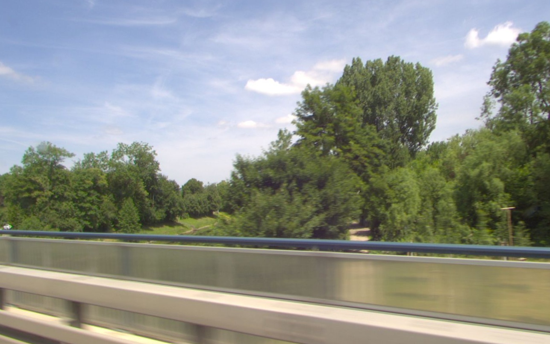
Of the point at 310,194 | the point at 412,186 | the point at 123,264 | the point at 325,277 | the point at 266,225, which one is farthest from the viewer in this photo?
the point at 412,186

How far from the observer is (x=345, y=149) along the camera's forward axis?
1586 inches

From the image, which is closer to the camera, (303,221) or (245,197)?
(303,221)

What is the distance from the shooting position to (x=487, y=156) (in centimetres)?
3801

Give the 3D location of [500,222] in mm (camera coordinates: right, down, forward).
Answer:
(22049, 4728, 39546)

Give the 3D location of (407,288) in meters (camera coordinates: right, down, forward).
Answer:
(9.24, 7.77, 28.13)

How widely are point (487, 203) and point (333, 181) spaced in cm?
1917

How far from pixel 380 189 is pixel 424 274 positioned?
32.9 ft

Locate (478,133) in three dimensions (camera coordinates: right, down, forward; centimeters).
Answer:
(2235, -414, 4521)

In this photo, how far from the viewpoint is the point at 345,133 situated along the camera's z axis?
42127 mm

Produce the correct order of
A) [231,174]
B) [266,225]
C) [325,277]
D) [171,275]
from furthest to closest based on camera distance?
[325,277] → [231,174] → [266,225] → [171,275]

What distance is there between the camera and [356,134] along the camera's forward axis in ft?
143

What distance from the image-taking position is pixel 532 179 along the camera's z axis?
133ft

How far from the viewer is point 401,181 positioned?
41778mm

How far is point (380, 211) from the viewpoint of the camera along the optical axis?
135 feet

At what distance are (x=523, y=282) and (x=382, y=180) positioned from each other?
16478mm

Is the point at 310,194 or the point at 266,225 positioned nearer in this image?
the point at 266,225

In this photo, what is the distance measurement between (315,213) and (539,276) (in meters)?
16.1

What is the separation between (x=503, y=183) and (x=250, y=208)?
25.5 meters

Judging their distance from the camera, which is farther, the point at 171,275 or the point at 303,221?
the point at 303,221

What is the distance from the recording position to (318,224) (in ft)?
75.6

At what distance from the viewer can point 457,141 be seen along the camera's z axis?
159 ft

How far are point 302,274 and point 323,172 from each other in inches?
256
